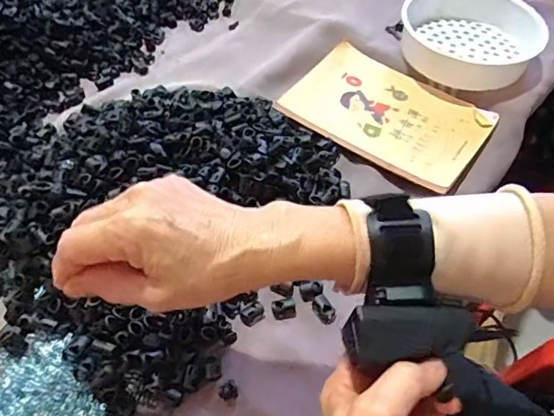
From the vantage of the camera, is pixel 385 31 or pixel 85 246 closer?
pixel 85 246

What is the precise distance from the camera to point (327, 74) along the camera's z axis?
586 millimetres

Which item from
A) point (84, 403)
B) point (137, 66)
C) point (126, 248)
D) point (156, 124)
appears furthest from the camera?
point (137, 66)

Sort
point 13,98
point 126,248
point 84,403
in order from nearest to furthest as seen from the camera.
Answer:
point 126,248 < point 84,403 < point 13,98

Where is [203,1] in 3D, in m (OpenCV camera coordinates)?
(-0.101, -0.283, 0.681)

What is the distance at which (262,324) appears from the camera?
406 millimetres

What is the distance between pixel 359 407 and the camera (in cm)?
24.7

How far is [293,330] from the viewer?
1.328ft

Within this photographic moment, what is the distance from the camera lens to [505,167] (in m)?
0.529

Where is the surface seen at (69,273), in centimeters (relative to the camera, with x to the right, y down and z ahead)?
(-11.6, 3.6, 27.4)

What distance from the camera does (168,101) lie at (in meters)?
0.514

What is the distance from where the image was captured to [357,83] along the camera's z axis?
1.908 feet

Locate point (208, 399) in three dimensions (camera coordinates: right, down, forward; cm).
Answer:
(-5.1, 14.4, 36.8)

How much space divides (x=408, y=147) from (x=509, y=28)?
24.3cm

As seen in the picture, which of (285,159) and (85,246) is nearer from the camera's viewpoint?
(85,246)

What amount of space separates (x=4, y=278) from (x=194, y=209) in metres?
0.241

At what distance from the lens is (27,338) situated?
1.239 feet

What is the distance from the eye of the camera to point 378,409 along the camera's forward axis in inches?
9.54

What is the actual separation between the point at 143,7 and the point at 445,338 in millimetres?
567

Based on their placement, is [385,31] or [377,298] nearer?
[377,298]

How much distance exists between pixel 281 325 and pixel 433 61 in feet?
1.141

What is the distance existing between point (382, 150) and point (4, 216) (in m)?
0.364

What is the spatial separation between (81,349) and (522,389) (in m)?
0.408
